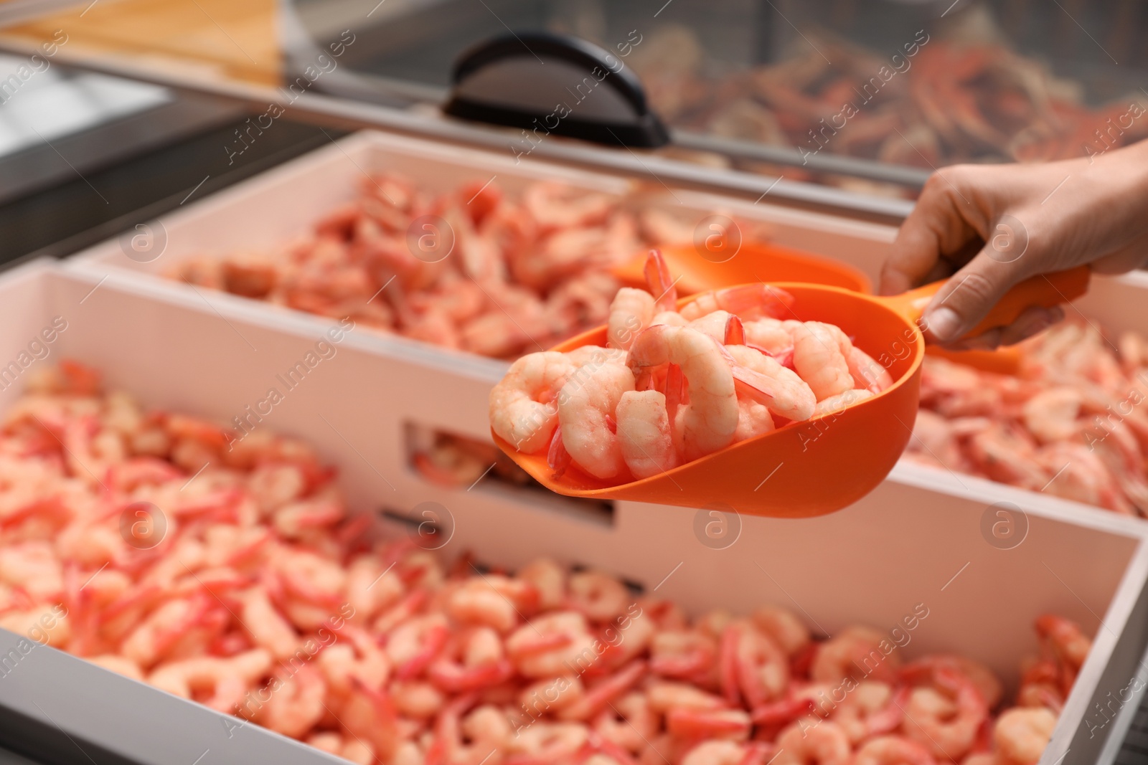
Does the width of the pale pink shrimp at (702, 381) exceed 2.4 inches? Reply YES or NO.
NO
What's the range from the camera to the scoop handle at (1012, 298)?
about 26.3 inches
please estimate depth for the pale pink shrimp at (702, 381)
about 21.4 inches
